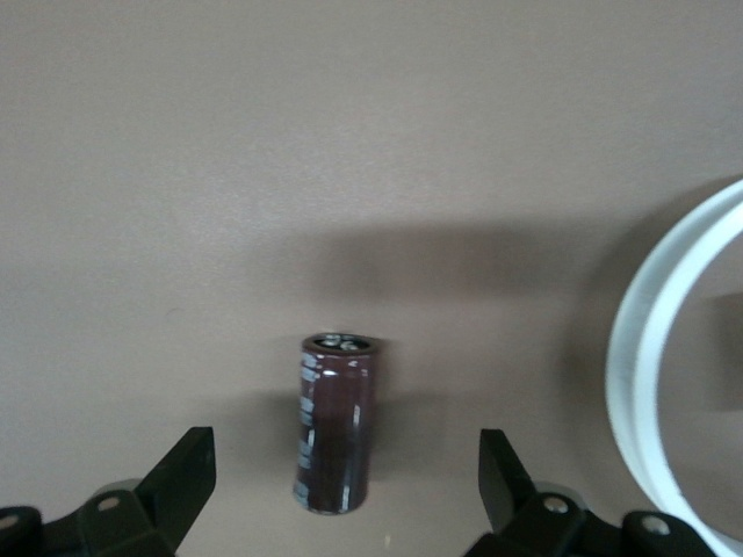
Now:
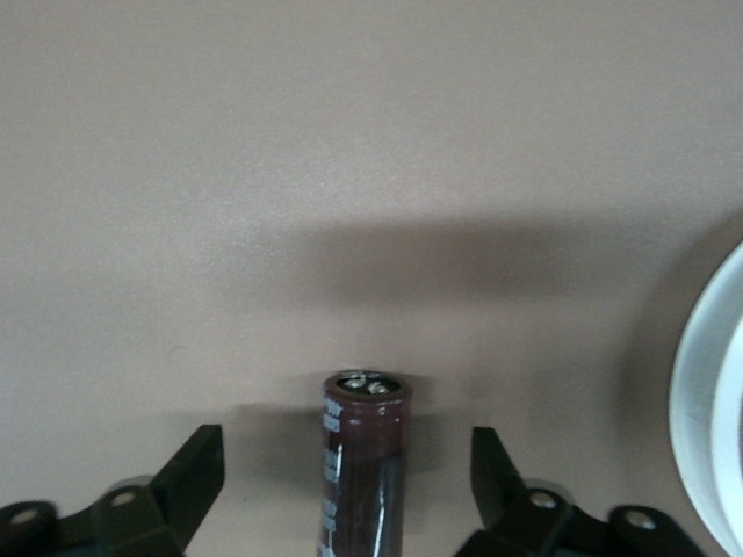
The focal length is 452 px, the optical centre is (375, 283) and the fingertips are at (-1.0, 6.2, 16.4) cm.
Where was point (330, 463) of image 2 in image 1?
[305, 409]
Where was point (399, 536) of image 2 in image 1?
[365, 480]
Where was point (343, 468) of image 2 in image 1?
[316, 415]
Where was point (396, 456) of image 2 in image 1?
[363, 406]
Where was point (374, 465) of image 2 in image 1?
[344, 413]
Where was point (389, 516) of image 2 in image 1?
[356, 459]
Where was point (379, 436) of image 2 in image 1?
[348, 386]
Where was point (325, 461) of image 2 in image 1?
[301, 407]
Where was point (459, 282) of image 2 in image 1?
[432, 279]
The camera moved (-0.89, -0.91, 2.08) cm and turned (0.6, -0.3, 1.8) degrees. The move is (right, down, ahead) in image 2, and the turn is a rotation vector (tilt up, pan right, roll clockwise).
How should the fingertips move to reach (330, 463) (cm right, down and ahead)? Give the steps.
Same point in image 1: (305, 409)
Lens distortion: small
With the camera's turn undone = (305, 409) rotated by (-0.6, 0.3, -1.8) degrees = (311, 416)
Parallax in y = 416 - 463 = -47 px
Pixels from centre = 416 - 283 = 133 px
Depth = (focal length * move down - pixels from centre * move ahead) / parallax = (452 * (-0.91) - 133 * 2.08) / (-47) = (-411.32 - 276.64) / (-47) = -687.96 / (-47) = 14.6 cm
Right of the camera = (x - centre x) * depth / focal length = (330 - 375) * 14.6 / 452 = -1.5 cm
Down from the camera = (y - centre y) * depth / focal length = (463 - 283) * 14.6 / 452 = 5.8 cm
Offset = (right, down, depth) - fingertips = (-1.5, 5.8, 14.6) - (-1.0, 6.2, 16.4) = (-0.5, -0.4, -1.8) cm
Between the fingers? yes
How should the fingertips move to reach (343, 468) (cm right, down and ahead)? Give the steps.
Same point in image 1: (316, 415)
Lens distortion: small
With the camera's turn undone = (316, 415) rotated by (-0.6, 0.3, -1.8) degrees = (322, 422)
Parallax in y = 422 - 468 = -46 px
Pixels from centre = 422 - 283 = 139 px
Depth = (focal length * move down - pixels from centre * move ahead) / parallax = (452 * (-0.91) - 139 * 2.08) / (-46) = (-411.32 - 289.12) / (-46) = -700.44 / (-46) = 15.2 cm
Right of the camera = (x - centre x) * depth / focal length = (343 - 375) * 15.2 / 452 = -1.1 cm
Down from the camera = (y - centre y) * depth / focal length = (468 - 283) * 15.2 / 452 = 6.2 cm
Offset = (right, down, depth) - fingertips = (-1.1, 6.2, 15.2) - (-1.0, 6.2, 16.4) = (-0.1, 0.0, -1.2) cm
Between the fingers? yes
